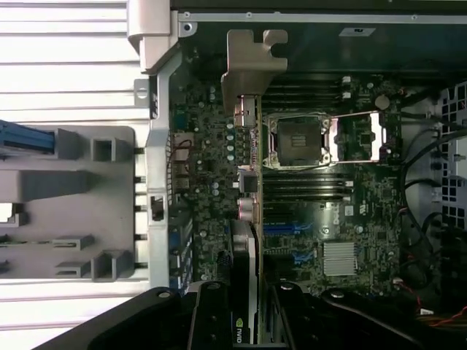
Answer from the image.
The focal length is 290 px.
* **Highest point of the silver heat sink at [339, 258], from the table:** 0.019 m
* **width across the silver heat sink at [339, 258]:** 0.043 m
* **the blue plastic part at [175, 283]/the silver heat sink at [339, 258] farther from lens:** the silver heat sink
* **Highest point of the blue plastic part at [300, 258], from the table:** 0.025 m
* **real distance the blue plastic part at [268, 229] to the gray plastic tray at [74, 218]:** 0.264 m
